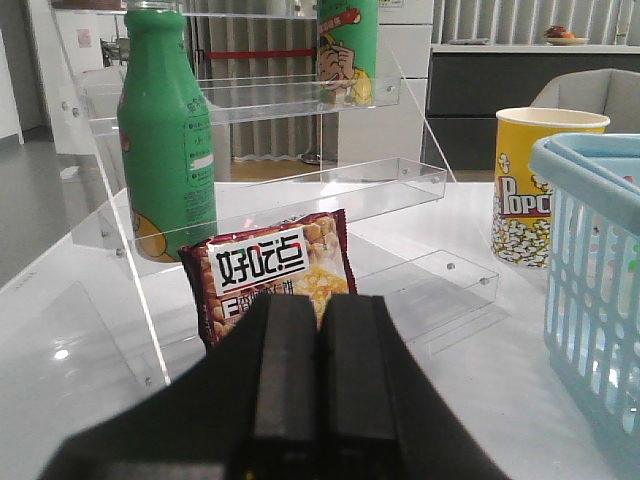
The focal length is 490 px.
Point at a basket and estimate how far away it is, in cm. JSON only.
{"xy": [592, 317], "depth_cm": 34.4}
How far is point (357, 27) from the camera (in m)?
0.503
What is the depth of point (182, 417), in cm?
6.9
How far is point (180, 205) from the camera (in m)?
0.369
